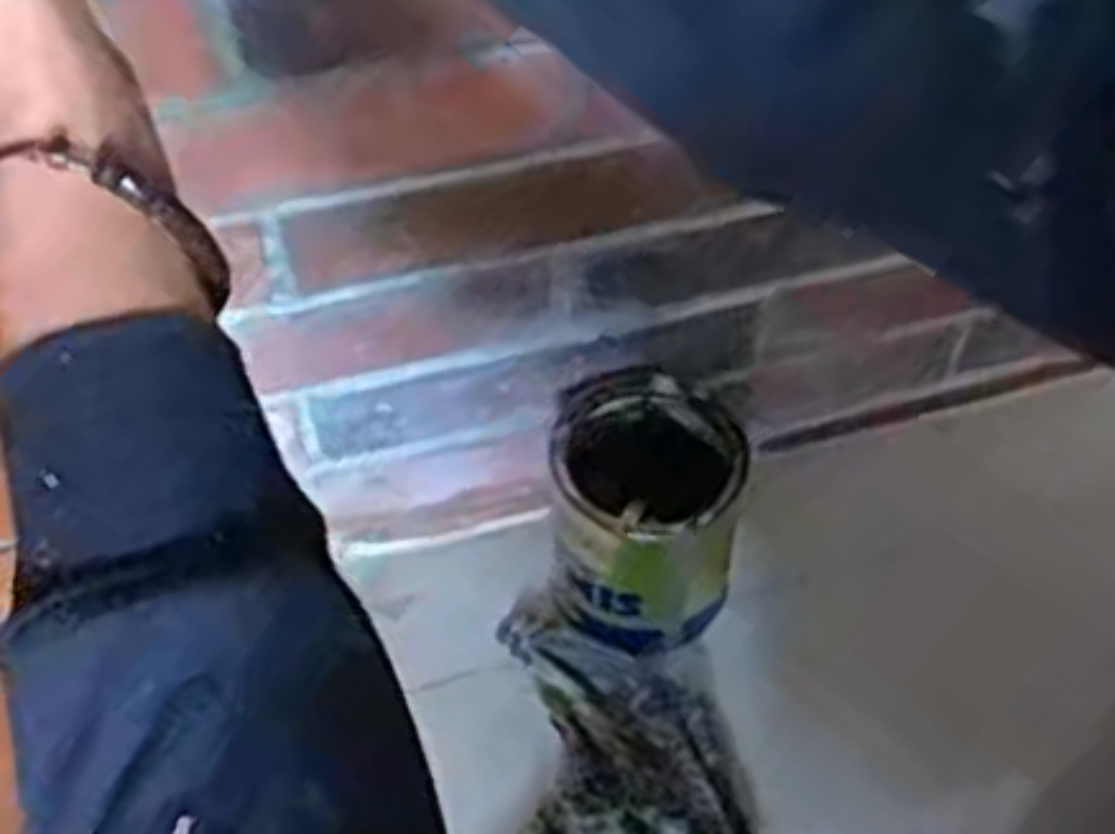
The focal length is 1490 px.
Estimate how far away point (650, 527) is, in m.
0.751
